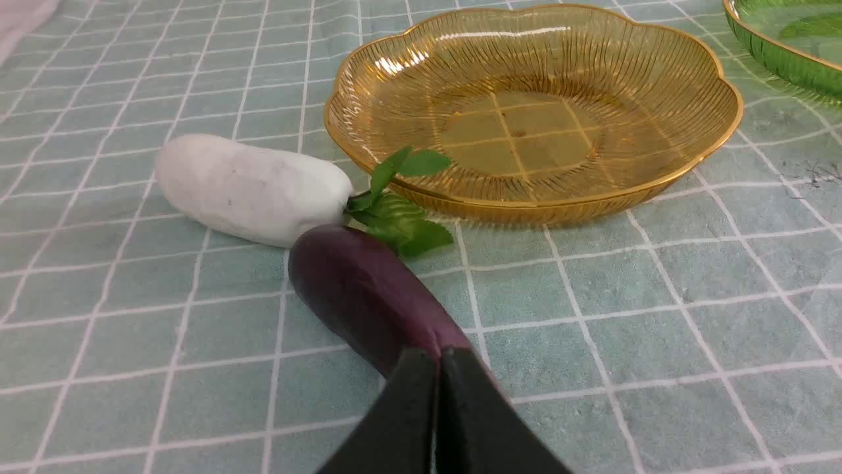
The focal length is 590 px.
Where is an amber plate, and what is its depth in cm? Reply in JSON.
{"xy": [574, 103], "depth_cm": 42.0}
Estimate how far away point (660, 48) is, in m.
0.404
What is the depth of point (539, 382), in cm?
25.6
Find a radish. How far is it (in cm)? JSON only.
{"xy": [261, 193], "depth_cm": 29.6}
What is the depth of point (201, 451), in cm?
24.4
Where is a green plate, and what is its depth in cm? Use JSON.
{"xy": [787, 30], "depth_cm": 46.1}
